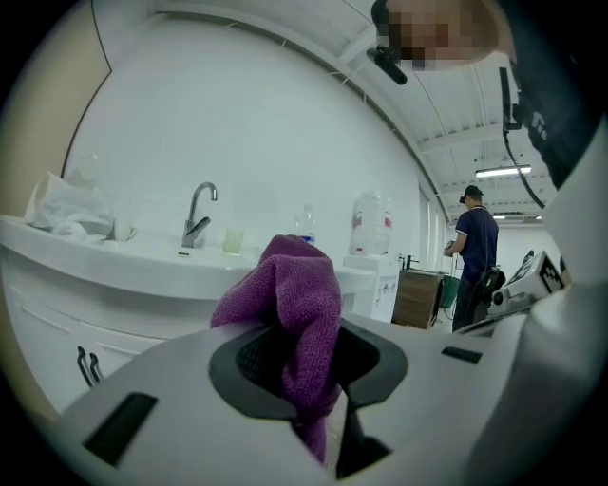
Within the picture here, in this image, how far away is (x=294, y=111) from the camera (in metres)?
0.790

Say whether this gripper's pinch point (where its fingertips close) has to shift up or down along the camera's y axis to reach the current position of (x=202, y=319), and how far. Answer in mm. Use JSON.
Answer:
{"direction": "down", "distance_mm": 75}

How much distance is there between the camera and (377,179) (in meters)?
1.282

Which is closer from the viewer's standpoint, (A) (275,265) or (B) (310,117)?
(A) (275,265)

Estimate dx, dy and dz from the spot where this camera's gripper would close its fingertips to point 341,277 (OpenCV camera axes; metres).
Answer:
(0.070, 0.021, 0.177)

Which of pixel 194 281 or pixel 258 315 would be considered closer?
pixel 258 315

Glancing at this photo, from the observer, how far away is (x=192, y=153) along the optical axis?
1.663ft

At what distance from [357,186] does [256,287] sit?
1.220 metres

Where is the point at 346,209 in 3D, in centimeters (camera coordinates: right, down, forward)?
(31.2, -24.2, 102.2)

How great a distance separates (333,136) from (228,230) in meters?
1.052

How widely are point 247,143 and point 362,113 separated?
145.6cm

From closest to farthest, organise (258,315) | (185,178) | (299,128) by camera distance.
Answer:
(258,315)
(185,178)
(299,128)

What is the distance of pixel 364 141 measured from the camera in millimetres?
1190

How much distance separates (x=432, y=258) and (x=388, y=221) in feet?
12.133

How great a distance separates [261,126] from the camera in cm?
68.0

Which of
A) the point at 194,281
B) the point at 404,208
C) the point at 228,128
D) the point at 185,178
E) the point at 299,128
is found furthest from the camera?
the point at 404,208

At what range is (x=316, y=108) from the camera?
2.907 feet

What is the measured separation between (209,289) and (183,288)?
0.109 feet

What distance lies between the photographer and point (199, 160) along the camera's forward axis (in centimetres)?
52.8

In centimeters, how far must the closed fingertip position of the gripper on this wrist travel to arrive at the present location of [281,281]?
4.5

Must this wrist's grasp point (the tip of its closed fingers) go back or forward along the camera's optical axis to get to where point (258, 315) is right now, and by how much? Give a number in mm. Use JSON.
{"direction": "back", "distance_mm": 22}

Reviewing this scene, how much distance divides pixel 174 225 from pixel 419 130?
3117 mm

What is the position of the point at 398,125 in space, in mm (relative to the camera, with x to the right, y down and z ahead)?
(1315, -1623, 1448)

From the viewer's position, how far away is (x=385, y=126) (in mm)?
1506

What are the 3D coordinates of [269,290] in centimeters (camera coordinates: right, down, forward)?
(-2.2, 3.2, 8.9)

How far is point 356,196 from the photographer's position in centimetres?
109.0

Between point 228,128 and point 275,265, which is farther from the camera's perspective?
point 228,128
